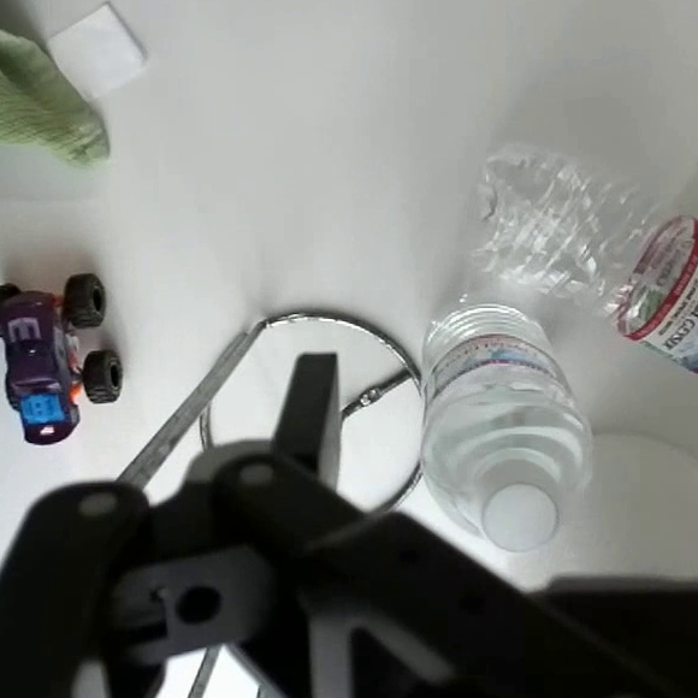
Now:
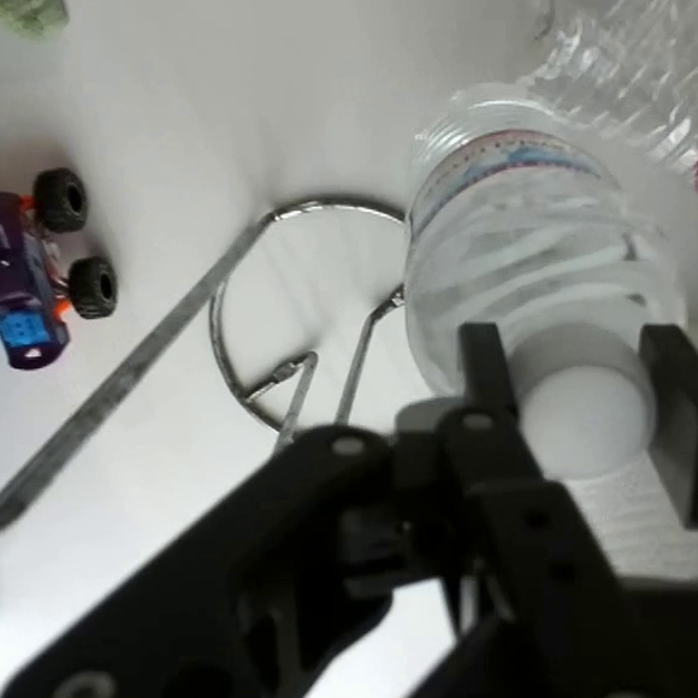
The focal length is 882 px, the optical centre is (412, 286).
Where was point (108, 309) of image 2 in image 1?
[114, 396]
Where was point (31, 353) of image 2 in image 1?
[46, 430]
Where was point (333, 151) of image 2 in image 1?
[321, 273]
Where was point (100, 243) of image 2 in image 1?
[112, 339]
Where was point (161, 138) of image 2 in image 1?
[176, 254]
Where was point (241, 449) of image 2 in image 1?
hidden
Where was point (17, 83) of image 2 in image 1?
[59, 201]
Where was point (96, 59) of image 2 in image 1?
[129, 187]
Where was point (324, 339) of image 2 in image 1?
hidden
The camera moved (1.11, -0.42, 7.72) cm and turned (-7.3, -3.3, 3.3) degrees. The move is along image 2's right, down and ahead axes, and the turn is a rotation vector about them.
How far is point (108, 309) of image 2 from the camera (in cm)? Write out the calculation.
Match in image 1: (114, 396)
Lens distortion: small
With the camera's turn undone = (114, 396) rotated by (7.3, 3.3, -3.3) degrees = (175, 297)
Parallax in x = 175 - 108 = 67 px
Pixels from centre = 175 - 412 = -237 px
Depth = (focal length * move right - pixels from centre * move ahead) / parallax = (882 * 1.11 - (-237) * 7.72) / 67 = (979.02 - (-1829.64)) / 67 = 2808.66 / 67 = 41.9 cm
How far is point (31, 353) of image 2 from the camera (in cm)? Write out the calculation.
Match in image 1: (46, 430)
Lens distortion: small
With the camera's turn undone = (46, 430) rotated by (7.3, 3.3, -3.3) degrees = (114, 333)
Parallax in x = 114 - 31 = 83 px
Pixels from centre = 114 - 412 = -298 px
Depth = (focal length * move right - pixels from centre * move ahead) / parallax = (882 * 1.11 - (-298) * 7.72) / 83 = (979.02 - (-2300.56)) / 83 = 3279.58 / 83 = 39.5 cm
